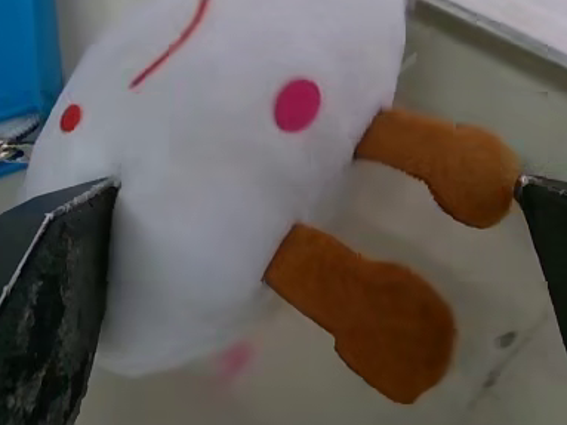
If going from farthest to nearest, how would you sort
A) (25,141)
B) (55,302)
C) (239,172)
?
(25,141), (239,172), (55,302)

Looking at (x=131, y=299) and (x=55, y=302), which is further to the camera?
(x=131, y=299)

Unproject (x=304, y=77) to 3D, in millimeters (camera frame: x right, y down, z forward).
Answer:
(3, -22, 94)

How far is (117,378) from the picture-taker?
105 mm

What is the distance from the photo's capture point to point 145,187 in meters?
0.09

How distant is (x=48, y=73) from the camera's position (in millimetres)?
135

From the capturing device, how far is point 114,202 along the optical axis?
0.09m

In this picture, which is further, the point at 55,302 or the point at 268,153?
the point at 268,153

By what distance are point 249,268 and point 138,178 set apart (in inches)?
0.89

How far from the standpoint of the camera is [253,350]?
108 millimetres

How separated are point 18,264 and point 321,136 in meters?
0.05

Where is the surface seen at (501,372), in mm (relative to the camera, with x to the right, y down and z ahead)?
(37, 27, 102)

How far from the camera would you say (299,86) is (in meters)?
0.09

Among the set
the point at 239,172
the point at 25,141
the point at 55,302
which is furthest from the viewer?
the point at 25,141

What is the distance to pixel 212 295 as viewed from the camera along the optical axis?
0.09m

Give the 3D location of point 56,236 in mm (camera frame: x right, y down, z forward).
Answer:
(-28, 3, 71)

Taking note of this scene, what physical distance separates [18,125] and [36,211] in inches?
2.30

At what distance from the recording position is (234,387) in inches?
4.12

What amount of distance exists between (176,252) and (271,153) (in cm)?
2.1

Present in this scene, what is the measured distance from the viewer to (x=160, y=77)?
9.7 centimetres

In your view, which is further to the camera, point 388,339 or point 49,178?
point 49,178

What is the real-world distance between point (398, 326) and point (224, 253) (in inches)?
1.08
